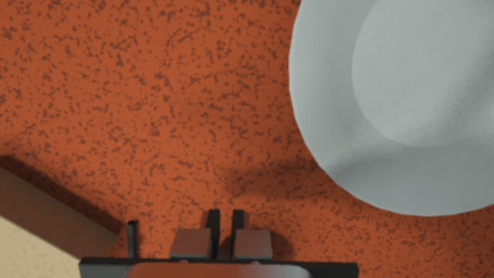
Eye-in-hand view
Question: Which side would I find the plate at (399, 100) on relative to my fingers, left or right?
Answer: right

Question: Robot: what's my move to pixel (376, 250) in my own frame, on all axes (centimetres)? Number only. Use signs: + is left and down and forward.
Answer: [-13.0, 6.7, 5.4]

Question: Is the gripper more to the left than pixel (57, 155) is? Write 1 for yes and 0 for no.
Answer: 0

